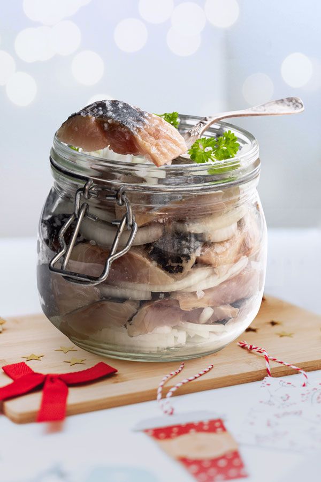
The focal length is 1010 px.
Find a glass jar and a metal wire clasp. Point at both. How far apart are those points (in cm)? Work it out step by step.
Glass jar: pixel (153, 250), depth ≈ 44.6 cm
Metal wire clasp: pixel (78, 219), depth ≈ 44.1 cm
Gap across the image ≈ 3.5 cm
Depth gap = 44.6 − 44.1 = 0.5 cm
Total distance = √(gap across the image² + depth gap²) = √(3.5² + 0.5²) = 3.5 cm
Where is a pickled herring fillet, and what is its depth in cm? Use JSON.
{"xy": [123, 131], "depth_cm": 44.3}
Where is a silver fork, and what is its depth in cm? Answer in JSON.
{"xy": [250, 112], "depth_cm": 52.0}
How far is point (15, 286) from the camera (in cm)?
59.7
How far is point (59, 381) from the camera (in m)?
0.46
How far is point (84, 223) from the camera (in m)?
0.46
